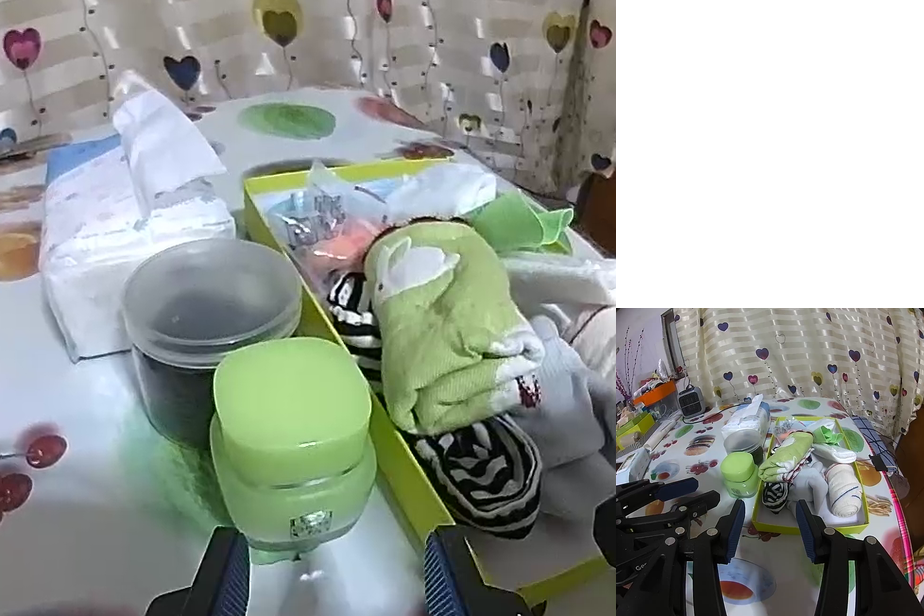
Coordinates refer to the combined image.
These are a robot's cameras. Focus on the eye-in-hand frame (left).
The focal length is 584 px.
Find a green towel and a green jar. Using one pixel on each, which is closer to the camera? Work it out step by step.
Green towel: at (444, 327), depth: about 19.2 cm
Green jar: at (293, 439), depth: about 16.6 cm
Compare the depths: 16.6 < 19.2
Closer to the camera: green jar
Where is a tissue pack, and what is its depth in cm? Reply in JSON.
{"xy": [127, 222], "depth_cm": 23.2}
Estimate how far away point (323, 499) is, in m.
0.181
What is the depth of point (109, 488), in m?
0.218
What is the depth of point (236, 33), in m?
0.605
